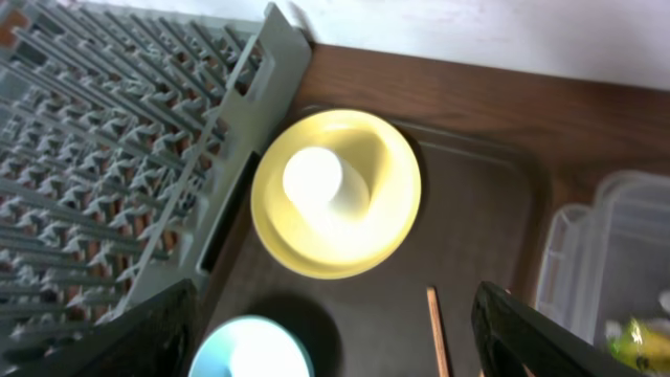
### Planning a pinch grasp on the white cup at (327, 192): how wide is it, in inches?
2.5

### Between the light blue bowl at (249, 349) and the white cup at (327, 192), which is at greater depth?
light blue bowl

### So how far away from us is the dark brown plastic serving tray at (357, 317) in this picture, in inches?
13.0

